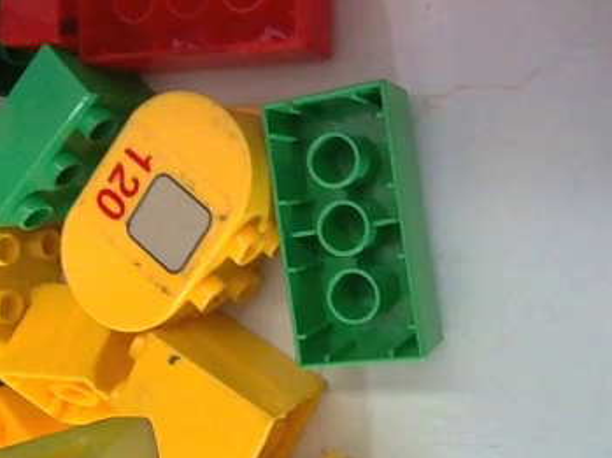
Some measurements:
Input: Distance between pixel 411,318 and pixel 144,400 please
(in inches) Roughly is fine.
Output: 3
Input: Quick check: how far is pixel 481,13 from pixel 106,178 (inches)? Roughly is fine.
Output: 4
Input: Does the gap between the lens and pixel 511,302 exceed 4 inches?
Output: yes
Input: I want to know how far pixel 144,400 is from the camera. (in inches) Roughly is fine.
Output: 7
